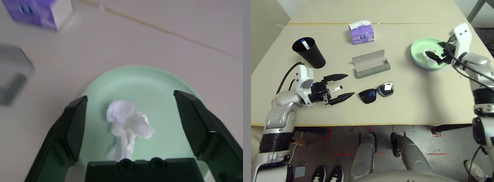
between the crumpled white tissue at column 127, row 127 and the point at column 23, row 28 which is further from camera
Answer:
the point at column 23, row 28
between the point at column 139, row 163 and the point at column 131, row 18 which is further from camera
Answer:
the point at column 131, row 18
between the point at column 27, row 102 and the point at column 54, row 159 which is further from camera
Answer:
the point at column 27, row 102
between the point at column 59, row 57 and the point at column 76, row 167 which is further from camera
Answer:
the point at column 59, row 57
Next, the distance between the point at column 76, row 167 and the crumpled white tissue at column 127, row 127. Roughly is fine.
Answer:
82 millimetres
